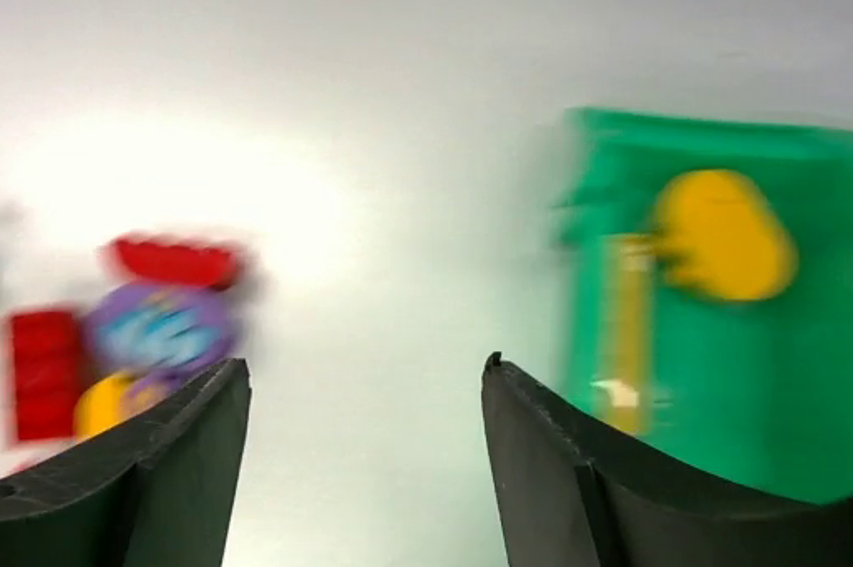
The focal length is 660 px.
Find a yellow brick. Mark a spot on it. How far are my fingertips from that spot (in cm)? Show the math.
Where the fingertips would meet: at (362, 374), depth: about 14.9 cm
Yellow brick: at (722, 232), depth: about 29.0 cm
Forward = object depth - fingertip depth = 29.0 - 14.9 = 14.1 cm
Right of the fingertips: about 16.1 cm
Down from the fingertips: about -4.3 cm
Total distance = sqrt(forward^2 + right^2 + down^2) = sqrt(14.1^2 + 16.1^2 + (-4.3)^2) = 21.8 cm
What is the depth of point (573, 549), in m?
0.083
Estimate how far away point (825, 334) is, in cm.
27.3
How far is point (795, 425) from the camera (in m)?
0.288
